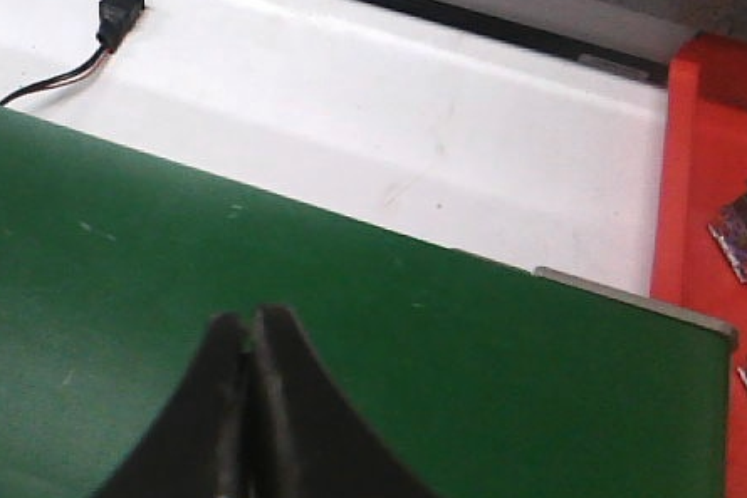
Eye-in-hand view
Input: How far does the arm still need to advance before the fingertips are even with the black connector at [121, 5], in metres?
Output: 0.36 meters
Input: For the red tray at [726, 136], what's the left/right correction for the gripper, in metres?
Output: right by 0.25 meters
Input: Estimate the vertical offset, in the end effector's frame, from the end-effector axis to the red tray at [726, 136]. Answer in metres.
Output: down by 0.07 meters
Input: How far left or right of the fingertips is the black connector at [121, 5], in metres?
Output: left by 0.07 meters
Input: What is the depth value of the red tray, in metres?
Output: 0.44 meters
